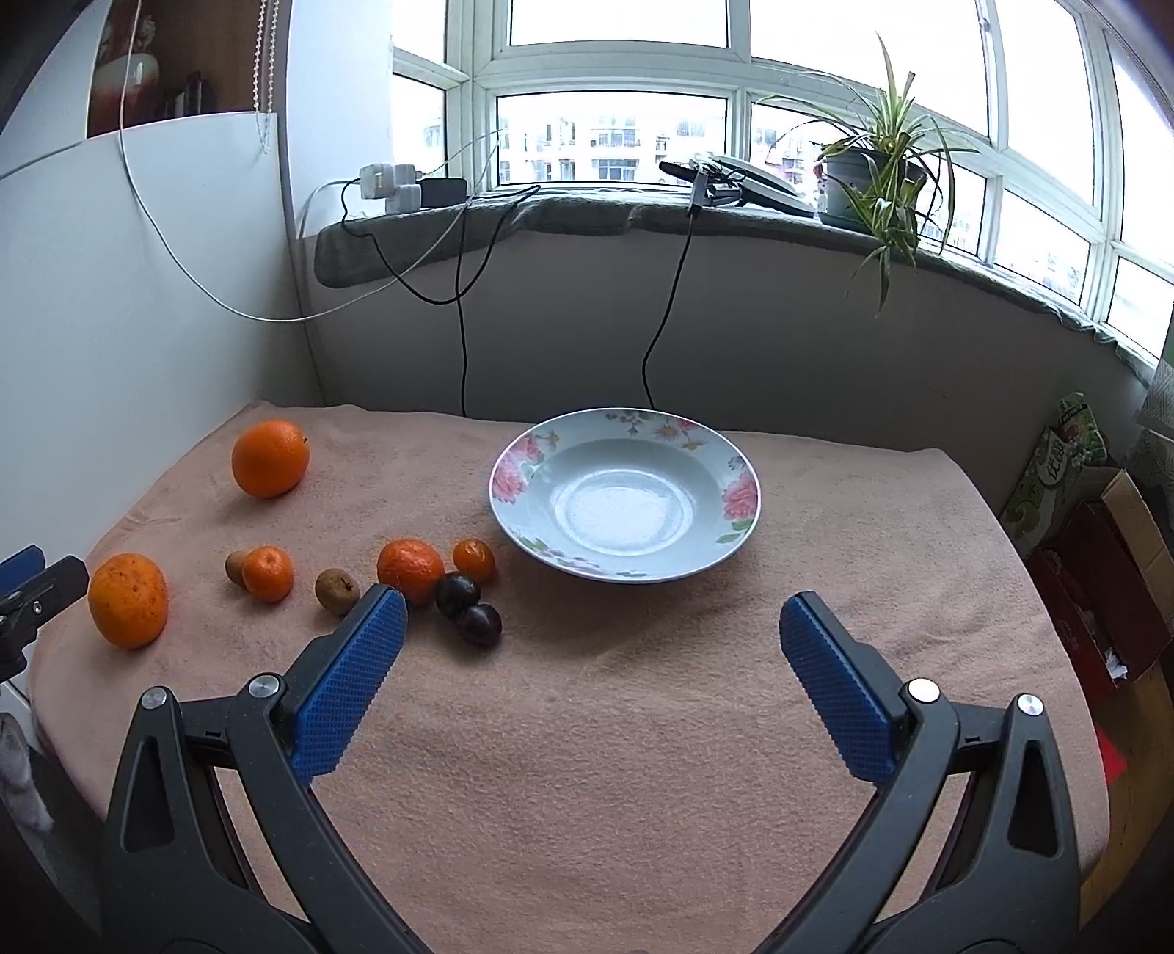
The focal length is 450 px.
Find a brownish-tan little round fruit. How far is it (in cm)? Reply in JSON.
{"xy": [336, 588], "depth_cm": 22.6}
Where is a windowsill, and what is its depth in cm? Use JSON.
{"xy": [564, 207], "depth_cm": 42.7}
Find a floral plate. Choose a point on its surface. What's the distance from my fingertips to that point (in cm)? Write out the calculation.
Where the fingertips would meet: pixel (593, 588), depth ~ 12.9 cm
Floral plate: pixel (617, 494), depth ~ 32.2 cm
Forward = object depth - fingertip depth = 32.2 - 12.9 = 19.3 cm
Right of the fingertips ~ 1.9 cm
Down from the fingertips ~ -1.5 cm
Distance = sqrt(forward**2 + right**2 + down**2) = sqrt(19.3**2 + 1.9**2 + (-1.5)**2) = 19.5 cm
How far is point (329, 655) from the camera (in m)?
0.073
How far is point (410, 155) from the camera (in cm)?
77.3
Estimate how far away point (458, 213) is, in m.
0.440
